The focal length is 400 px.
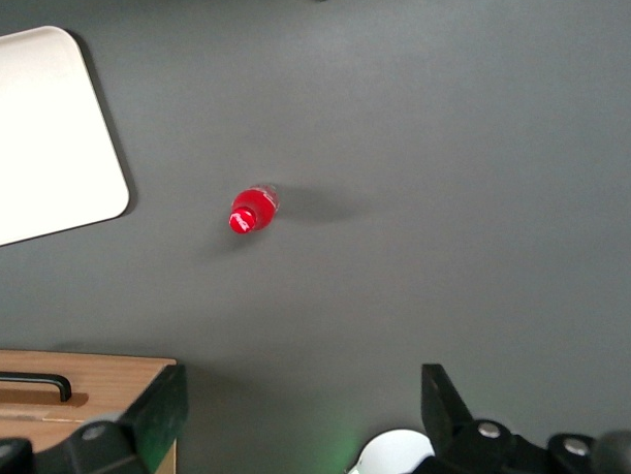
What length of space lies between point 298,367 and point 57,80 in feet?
1.807

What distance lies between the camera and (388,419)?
67.5 centimetres

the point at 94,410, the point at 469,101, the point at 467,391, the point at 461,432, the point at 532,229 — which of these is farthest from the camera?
the point at 467,391

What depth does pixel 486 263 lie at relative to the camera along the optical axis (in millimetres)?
625

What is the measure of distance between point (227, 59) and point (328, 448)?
0.644m

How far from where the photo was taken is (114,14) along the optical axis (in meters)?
0.539

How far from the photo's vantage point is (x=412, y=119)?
1.896ft

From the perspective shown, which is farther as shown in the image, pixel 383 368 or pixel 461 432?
pixel 383 368

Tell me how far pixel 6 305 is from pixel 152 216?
0.881ft

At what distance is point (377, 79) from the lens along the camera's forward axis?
566 mm

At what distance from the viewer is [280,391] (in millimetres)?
659

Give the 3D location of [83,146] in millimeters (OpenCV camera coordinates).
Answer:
(-332, -130, 571)

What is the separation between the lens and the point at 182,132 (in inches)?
22.55

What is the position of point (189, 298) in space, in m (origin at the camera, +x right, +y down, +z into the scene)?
(-0.196, 0.096, 0.623)

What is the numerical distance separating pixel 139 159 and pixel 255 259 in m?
0.222

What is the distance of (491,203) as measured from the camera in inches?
23.88

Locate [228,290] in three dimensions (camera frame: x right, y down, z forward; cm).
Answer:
(-13.5, 8.3, 62.2)

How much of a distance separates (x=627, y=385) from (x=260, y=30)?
33.03 inches

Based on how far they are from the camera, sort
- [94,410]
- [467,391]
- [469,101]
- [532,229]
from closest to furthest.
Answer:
[94,410]
[469,101]
[532,229]
[467,391]

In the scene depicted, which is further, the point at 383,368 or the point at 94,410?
the point at 383,368

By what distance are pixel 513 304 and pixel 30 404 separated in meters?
0.714

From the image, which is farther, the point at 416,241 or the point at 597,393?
the point at 597,393

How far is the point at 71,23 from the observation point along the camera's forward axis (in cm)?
54.0
